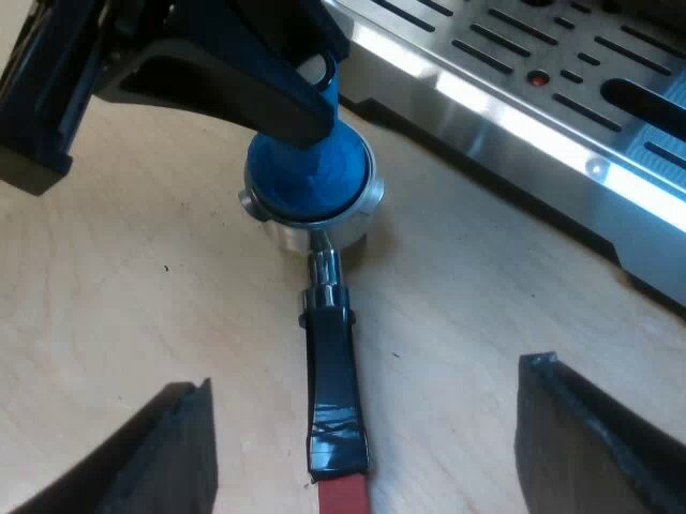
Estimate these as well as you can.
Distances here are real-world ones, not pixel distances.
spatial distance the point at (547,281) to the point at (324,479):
151 mm
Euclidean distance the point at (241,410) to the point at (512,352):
131 mm
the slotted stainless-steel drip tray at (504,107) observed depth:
320 mm
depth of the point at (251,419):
303 mm
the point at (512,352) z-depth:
313 mm
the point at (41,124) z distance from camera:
159 mm
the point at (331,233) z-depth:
288 mm
